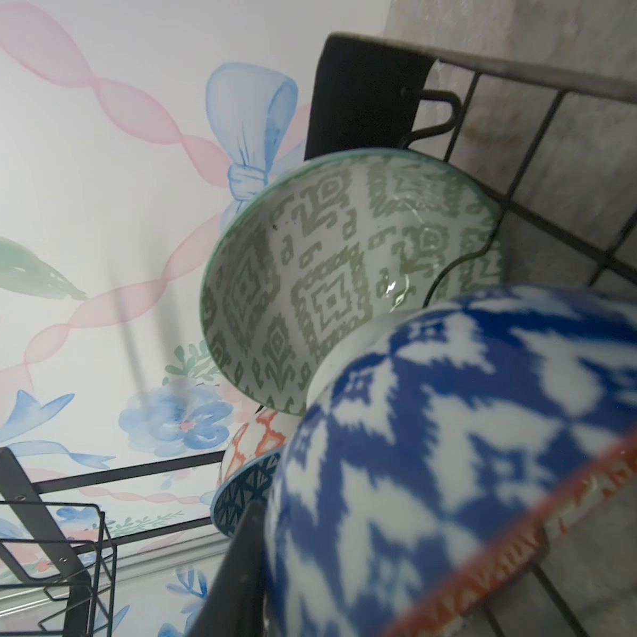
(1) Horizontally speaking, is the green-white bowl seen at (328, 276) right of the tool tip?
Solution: yes
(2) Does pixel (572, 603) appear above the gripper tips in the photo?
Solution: no
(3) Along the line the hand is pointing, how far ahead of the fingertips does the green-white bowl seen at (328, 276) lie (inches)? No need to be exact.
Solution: 4 inches
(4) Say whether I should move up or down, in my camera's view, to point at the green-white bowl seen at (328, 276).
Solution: up
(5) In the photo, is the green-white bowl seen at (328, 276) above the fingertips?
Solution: yes
